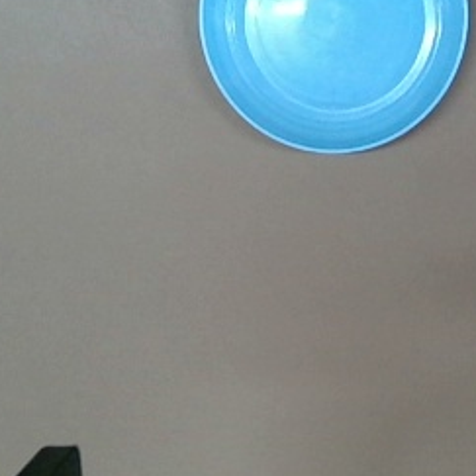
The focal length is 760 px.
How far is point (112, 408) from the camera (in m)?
0.652
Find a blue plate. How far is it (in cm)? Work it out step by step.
Location: (335, 0)
Endpoints: (200, 15), (467, 15)
Size in pixels = 467 − 200 = 267 px
Actual size ≈ 19.8 cm
Distance = focal length × actual size ÷ size in pixels = 760 × 19.8 ÷ 267 = 56.4 cm
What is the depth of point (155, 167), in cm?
61.1
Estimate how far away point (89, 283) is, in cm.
63.0
